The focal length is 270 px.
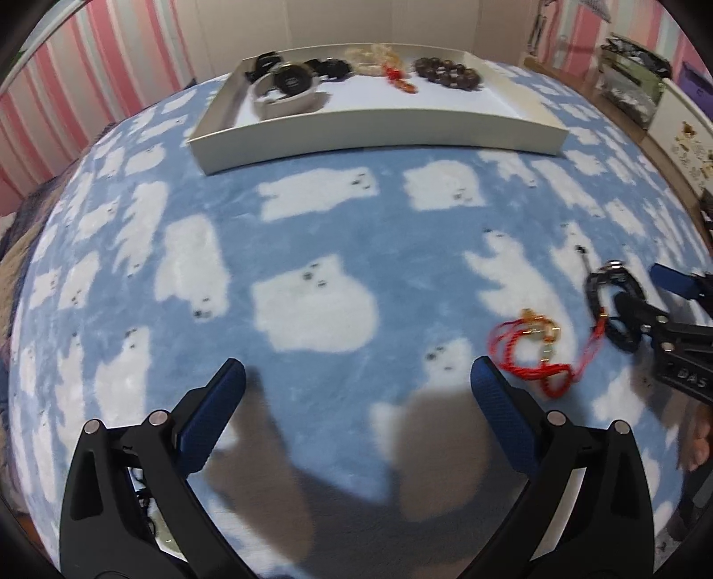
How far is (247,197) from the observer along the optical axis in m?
0.165

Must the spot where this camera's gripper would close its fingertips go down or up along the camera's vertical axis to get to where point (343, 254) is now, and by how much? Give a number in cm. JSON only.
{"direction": "up", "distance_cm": 5.0}

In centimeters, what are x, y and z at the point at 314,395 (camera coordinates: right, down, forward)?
(-1.8, 4.8, 11.0)

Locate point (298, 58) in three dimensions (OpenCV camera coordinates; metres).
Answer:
(-0.078, -0.308, 0.276)

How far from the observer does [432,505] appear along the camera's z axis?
0.085m

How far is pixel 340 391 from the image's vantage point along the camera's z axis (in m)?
0.111

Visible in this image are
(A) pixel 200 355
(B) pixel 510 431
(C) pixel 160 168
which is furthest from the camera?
(C) pixel 160 168

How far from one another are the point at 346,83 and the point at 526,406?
330mm

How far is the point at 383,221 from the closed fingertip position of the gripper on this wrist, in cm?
7.6

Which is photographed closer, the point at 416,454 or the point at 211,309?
the point at 416,454

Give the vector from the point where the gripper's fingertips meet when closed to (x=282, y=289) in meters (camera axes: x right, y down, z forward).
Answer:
(-0.036, -0.032, 0.003)

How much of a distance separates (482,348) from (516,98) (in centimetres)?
29.9

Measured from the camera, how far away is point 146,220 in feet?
0.524

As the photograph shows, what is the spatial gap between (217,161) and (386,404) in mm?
194

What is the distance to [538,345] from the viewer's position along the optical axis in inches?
4.55

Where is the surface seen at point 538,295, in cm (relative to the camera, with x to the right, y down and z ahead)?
(10.2, 0.6, 13.0)

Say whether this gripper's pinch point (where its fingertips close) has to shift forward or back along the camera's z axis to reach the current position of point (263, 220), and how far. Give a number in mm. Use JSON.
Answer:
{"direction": "forward", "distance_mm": 25}

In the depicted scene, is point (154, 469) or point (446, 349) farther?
point (446, 349)

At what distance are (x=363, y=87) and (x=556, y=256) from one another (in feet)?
0.834

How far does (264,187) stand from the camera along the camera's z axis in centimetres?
16.9

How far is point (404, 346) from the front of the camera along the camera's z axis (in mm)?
120

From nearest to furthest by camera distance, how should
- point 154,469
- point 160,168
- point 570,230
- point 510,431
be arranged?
point 154,469
point 510,431
point 570,230
point 160,168

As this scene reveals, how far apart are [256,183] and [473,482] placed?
0.697 ft

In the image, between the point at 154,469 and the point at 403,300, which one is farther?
the point at 403,300

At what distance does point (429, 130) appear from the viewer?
0.579 feet

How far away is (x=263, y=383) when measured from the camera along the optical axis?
0.112 meters

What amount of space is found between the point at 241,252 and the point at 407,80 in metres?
0.286
